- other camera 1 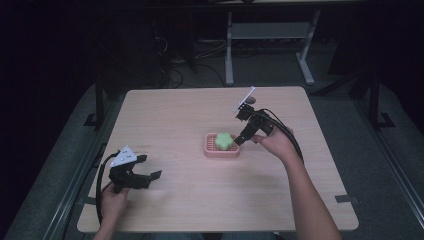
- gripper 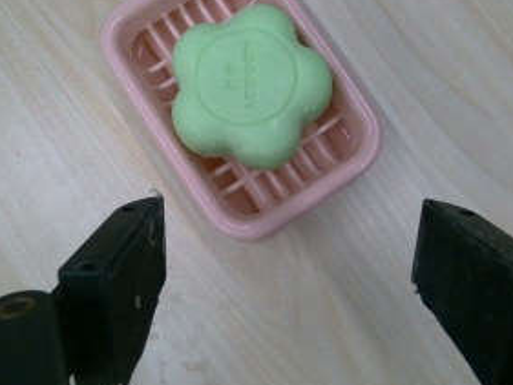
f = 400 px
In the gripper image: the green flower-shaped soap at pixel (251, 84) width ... 2.5 in
